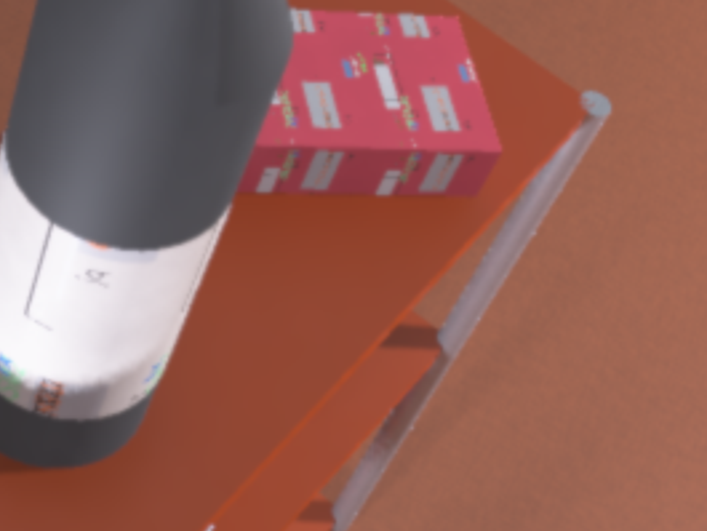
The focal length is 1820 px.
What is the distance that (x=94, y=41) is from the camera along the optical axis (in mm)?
578

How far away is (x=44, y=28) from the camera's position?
1.940 feet

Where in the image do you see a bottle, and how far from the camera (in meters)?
(124, 150), 0.600 meters

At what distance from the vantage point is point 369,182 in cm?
89.7

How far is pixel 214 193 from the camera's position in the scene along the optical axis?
635mm
